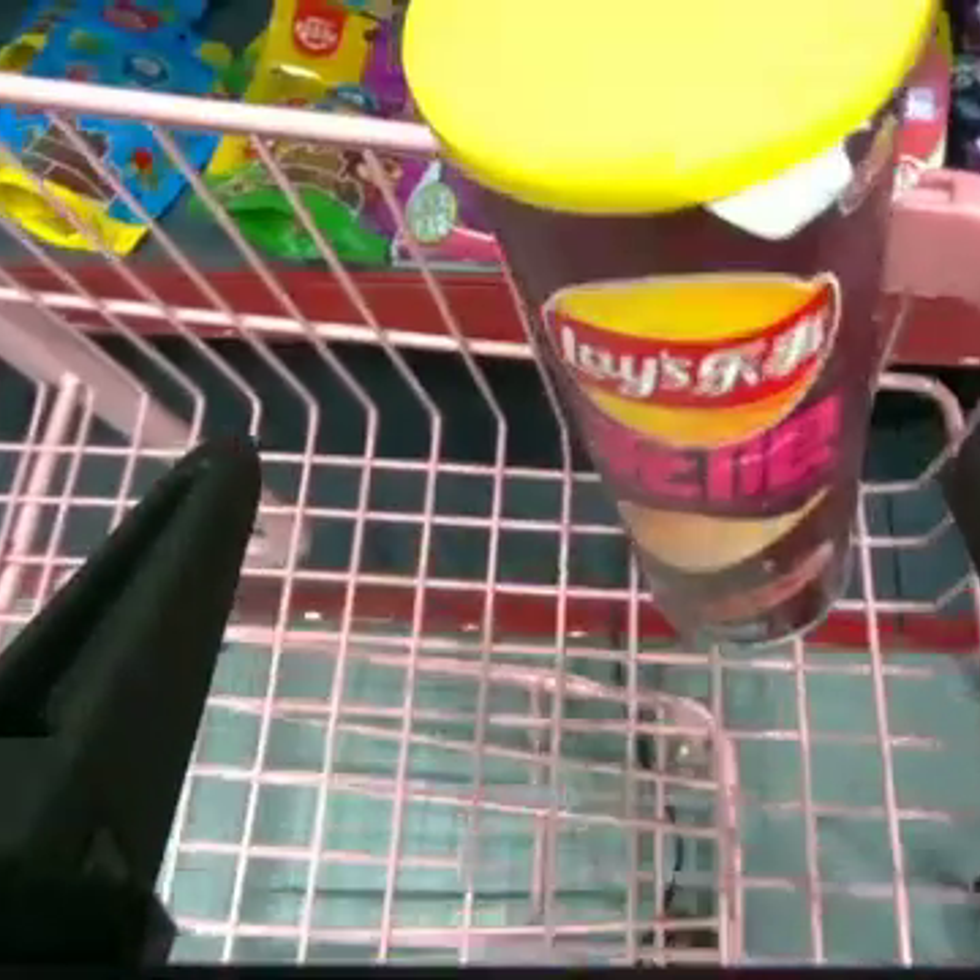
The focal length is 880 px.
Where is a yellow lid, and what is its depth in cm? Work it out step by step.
Pixel: (668, 99)
Edge pixels: (420, 107), (880, 107)
Span in pixels = 880 - 420 = 460 px
True span ≈ 5.4 cm
Distance from the camera = focal length · true span / span in pixels = 880 · 5.4 / 460 = 10.3 cm
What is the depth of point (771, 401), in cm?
14.2
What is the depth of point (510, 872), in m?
0.785
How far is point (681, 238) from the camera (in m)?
0.107
